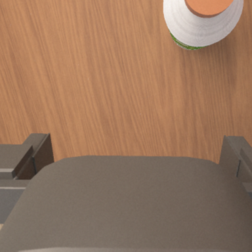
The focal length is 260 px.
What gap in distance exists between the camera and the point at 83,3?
33.3 cm

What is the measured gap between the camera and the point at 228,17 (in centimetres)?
17.5

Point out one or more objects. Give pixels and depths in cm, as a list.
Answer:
- bottle (198, 26): 17.6 cm

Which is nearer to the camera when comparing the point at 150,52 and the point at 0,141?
the point at 150,52

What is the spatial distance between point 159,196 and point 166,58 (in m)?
0.279

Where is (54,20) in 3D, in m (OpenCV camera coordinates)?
(-0.094, -0.140, 0.346)

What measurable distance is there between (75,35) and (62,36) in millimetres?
19

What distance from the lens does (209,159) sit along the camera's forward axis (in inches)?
13.88

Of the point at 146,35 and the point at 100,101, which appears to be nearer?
the point at 146,35

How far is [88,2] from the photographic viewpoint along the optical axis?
332 mm

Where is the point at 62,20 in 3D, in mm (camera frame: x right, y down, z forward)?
(-84, -140, 344)

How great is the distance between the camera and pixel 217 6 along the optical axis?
14.4 centimetres

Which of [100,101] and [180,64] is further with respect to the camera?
[100,101]

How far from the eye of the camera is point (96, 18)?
335 mm

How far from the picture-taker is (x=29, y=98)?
1.256 feet

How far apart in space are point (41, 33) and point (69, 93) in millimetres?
87

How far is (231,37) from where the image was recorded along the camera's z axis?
0.308m

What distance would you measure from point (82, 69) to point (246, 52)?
0.698 ft
